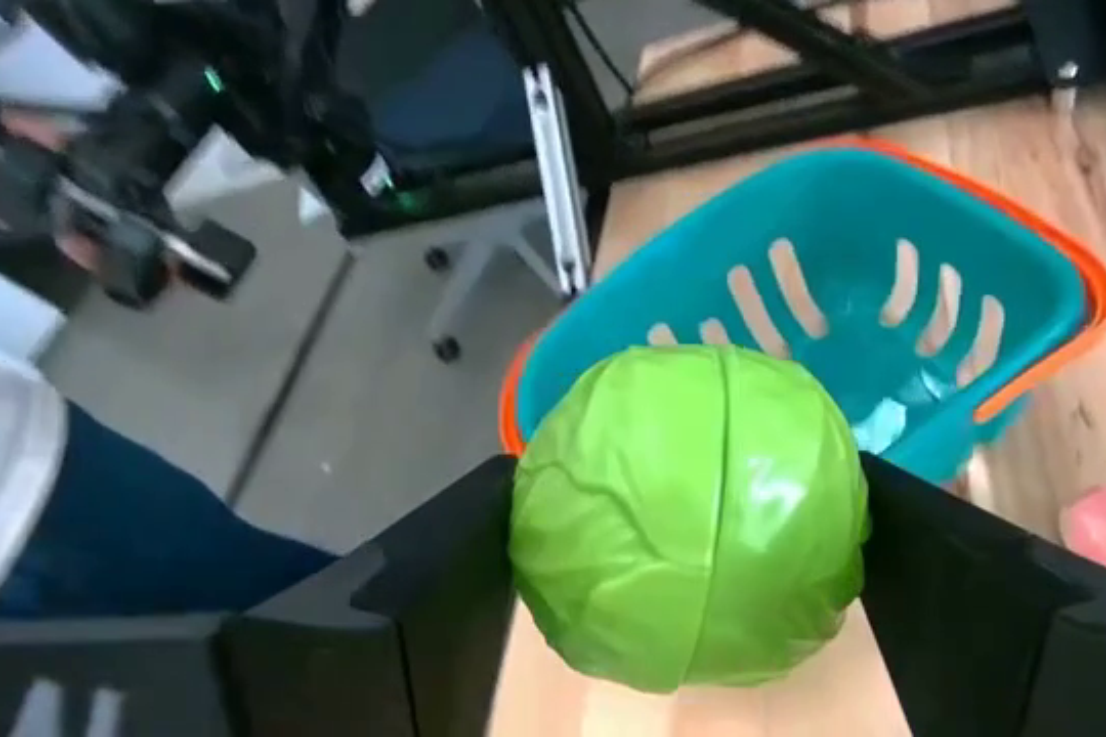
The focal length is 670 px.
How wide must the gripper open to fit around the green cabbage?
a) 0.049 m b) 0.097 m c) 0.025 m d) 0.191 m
a
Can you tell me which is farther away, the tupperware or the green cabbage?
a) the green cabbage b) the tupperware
b
